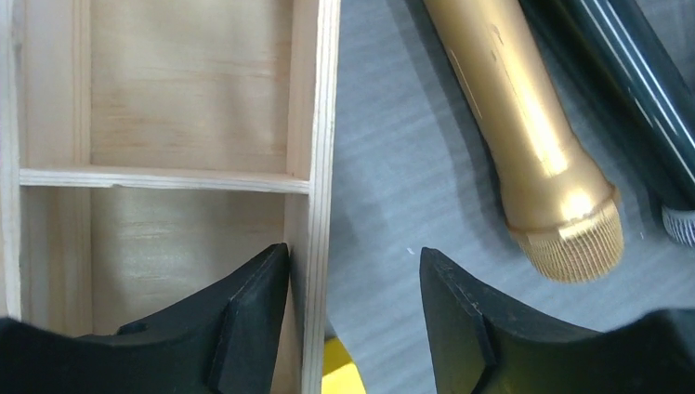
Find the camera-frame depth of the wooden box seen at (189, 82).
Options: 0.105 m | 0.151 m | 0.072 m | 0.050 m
0.151 m

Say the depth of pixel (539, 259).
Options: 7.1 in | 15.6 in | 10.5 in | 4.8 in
7.1 in

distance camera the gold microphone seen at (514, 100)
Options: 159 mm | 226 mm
159 mm

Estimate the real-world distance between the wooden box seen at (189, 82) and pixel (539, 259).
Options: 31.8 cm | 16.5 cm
16.5 cm

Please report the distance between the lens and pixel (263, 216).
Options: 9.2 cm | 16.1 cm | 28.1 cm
16.1 cm

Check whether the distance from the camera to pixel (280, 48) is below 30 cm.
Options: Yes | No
Yes

